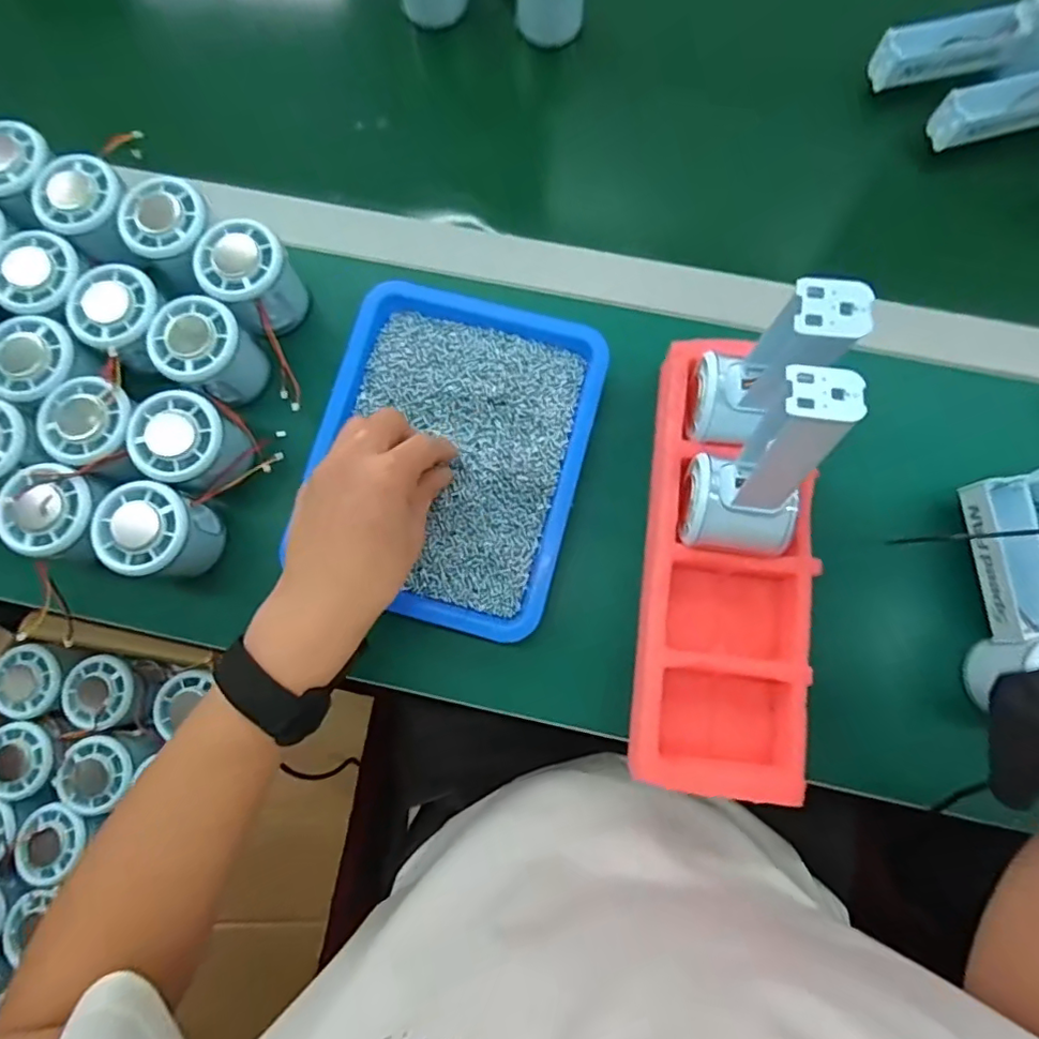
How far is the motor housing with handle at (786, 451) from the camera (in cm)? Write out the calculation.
Endpoints: (819, 367), (711, 548)
Real size ≈ 11.0 cm
Size in the image = √((819 − 711)² + (548 − 367)²) = 211 px
Focal length ≈ 610 px
Distance from the camera = focal length × real size ÷ size in the image = 610 × 11.0 ÷ 211 = 31.8 cm
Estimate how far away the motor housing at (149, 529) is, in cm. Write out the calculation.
Endpoints: (89, 531), (226, 531)
Real size ≈ 8.8 cm
Size in the image = 226 − 89 = 137 px
Distance from the camera = focal length × real size ÷ size in the image = 610 × 8.8 ÷ 137 = 39.2 cm
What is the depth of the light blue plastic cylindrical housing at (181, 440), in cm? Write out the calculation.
Endpoints: (125, 443), (251, 444)
Real size ≈ 8.3 cm
Size in the image = √((251 − 125)² + (444 − 443)²) = 126 px
Distance from the camera = focal length × real size ÷ size in the image = 610 × 8.3 ÷ 126 = 40.2 cm
